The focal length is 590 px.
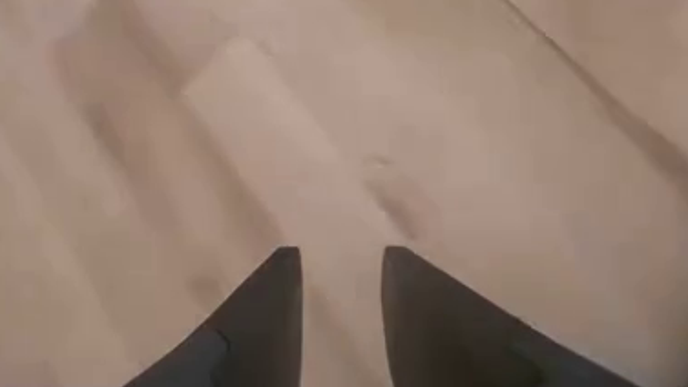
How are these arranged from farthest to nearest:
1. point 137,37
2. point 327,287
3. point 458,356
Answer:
point 137,37, point 327,287, point 458,356

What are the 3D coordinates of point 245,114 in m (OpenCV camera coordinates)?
(-0.045, -0.036, 0.268)

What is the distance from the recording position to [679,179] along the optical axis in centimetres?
21.3

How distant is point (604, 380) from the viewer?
2.60 inches

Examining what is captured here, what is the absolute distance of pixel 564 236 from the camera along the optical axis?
8.78 inches

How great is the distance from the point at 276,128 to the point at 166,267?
8.4 centimetres

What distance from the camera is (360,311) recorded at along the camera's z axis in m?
0.244

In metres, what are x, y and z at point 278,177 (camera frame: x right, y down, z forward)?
(-0.029, -0.007, 0.260)

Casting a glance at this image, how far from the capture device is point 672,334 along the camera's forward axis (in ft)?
0.689

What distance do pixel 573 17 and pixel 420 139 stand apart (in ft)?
0.239

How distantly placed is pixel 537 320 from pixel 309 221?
96mm

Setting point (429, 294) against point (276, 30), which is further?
point (276, 30)

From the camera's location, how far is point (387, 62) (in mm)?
249

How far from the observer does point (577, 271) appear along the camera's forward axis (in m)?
0.220

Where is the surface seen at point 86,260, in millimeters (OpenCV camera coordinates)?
(-130, 34, 292)

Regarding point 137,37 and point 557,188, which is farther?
point 137,37

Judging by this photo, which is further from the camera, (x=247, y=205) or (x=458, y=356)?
(x=247, y=205)

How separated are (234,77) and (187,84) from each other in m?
0.026

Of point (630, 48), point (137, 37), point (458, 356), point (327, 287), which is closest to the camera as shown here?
point (458, 356)

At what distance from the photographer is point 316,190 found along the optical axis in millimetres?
254

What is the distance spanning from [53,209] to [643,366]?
0.274 metres

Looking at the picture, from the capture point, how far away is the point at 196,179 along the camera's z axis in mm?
274

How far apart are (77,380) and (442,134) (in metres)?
0.213
